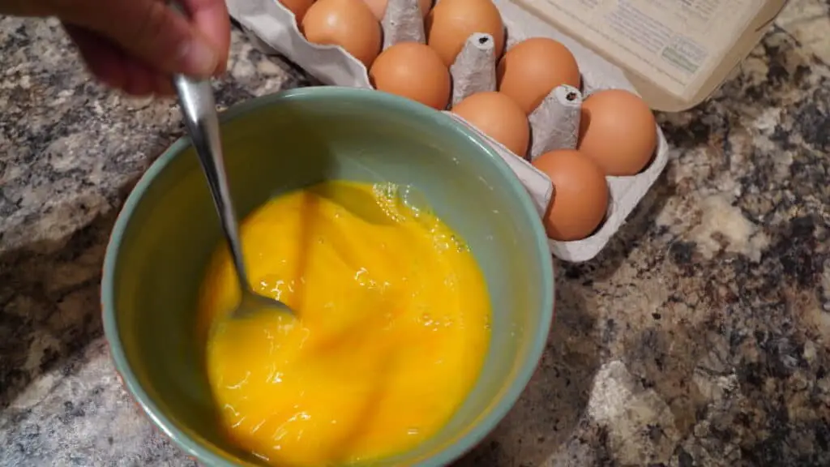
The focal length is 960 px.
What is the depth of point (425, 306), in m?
0.40
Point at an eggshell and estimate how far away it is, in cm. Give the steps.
Position in the image: (574, 194)
Edge pixels: (567, 149), (579, 239)
Apparent span = sqrt((579 - 567)**2 + (239 - 149)**2) = 91 px
Physical span ~ 4.0 cm
Distance from the camera = focal length * physical span / apparent span = 960 * 4.0 / 91 = 42.2 cm
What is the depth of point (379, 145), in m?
0.41
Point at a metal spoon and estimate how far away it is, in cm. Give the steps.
Position in the image: (217, 182)
Edge pixels: (186, 76), (255, 310)
Apparent span = sqrt((255 - 186)**2 + (310 - 76)**2) = 244 px
Physical span ~ 8.8 cm
Distance from the camera = focal length * physical span / apparent span = 960 * 8.8 / 244 = 34.6 cm
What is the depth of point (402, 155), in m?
0.41
